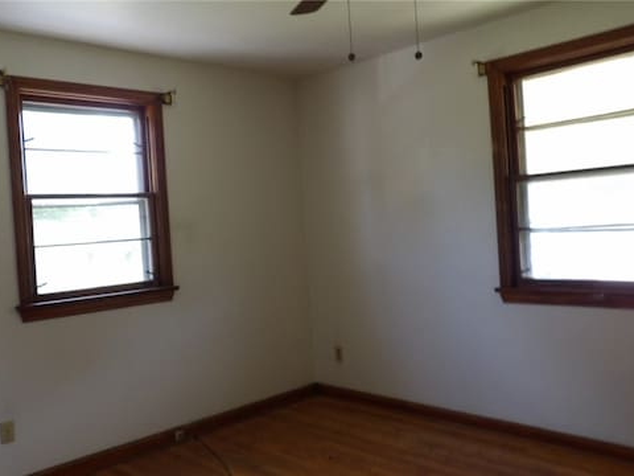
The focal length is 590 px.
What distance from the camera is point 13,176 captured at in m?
3.05

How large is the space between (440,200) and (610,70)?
3.86ft

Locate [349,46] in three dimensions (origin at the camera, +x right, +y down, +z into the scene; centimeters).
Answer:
(21, -122, 379)

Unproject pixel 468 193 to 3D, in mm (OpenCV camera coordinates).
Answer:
(928, -273, 3678)

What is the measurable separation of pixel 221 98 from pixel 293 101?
2.42 feet

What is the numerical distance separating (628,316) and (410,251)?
4.42 feet

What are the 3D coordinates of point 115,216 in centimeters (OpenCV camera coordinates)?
(-123, -13, 355)

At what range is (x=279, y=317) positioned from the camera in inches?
175

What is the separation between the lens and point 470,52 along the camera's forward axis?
3.61m

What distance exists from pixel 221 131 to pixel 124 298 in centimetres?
133

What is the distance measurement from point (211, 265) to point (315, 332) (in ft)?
3.66

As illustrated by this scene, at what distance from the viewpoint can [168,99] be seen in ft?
12.2

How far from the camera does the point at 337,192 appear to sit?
441cm

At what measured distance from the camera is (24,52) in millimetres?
3108

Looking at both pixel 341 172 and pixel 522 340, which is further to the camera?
pixel 341 172

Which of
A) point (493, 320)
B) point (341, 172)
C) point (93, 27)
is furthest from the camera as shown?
point (341, 172)

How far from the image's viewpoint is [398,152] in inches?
158

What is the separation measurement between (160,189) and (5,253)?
1005 millimetres

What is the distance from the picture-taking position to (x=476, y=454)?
3314 mm

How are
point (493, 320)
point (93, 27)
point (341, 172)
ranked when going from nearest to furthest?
point (93, 27), point (493, 320), point (341, 172)

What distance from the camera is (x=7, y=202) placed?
3.03 m

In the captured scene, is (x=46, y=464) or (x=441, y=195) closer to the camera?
(x=46, y=464)
